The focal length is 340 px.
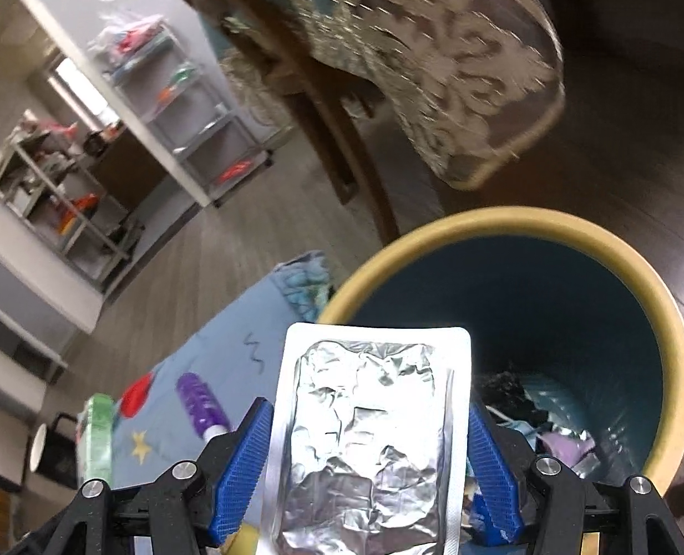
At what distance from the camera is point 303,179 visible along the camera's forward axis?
3.866ft

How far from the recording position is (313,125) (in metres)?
0.775

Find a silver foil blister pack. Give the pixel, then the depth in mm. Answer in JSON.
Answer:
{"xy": [367, 459], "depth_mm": 96}

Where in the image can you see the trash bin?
(667,347)

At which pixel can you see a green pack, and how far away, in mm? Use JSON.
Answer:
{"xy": [99, 436], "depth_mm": 166}

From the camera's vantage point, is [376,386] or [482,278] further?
[482,278]

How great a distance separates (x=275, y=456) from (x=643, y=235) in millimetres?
623

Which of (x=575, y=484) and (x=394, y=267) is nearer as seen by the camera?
(x=575, y=484)

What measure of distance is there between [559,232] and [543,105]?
9.1 centimetres

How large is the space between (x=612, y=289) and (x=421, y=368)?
0.170 metres

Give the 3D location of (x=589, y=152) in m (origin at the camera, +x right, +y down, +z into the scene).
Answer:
(0.537, -0.298, 0.578)

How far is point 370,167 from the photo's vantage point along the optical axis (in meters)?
0.542

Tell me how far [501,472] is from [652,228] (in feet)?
1.998

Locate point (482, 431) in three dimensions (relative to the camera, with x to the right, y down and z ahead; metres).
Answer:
(0.041, 0.044, 0.085)

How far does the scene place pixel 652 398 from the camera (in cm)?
12.7

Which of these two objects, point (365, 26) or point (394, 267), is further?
point (394, 267)

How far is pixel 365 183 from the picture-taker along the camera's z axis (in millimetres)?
559

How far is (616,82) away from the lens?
26.88 inches

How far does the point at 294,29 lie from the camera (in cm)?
36.9

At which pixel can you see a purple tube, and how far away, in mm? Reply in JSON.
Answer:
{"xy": [201, 400], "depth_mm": 300}

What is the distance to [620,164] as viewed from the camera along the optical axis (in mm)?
513
